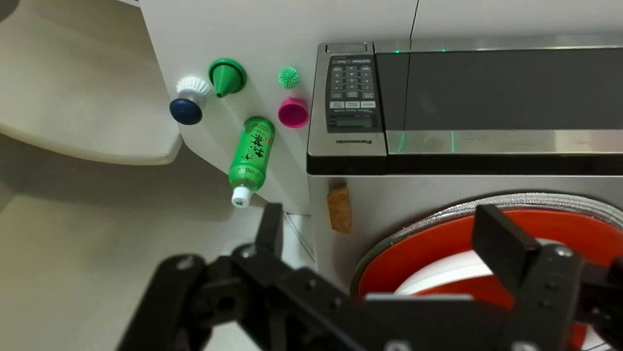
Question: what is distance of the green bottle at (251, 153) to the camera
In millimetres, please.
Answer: 659

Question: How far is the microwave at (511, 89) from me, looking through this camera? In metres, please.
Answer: 0.455

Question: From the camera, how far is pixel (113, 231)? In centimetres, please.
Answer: 91.5

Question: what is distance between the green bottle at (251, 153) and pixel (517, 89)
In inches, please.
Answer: 17.0

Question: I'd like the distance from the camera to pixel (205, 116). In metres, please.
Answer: 0.744

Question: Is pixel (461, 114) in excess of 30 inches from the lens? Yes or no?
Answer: No.

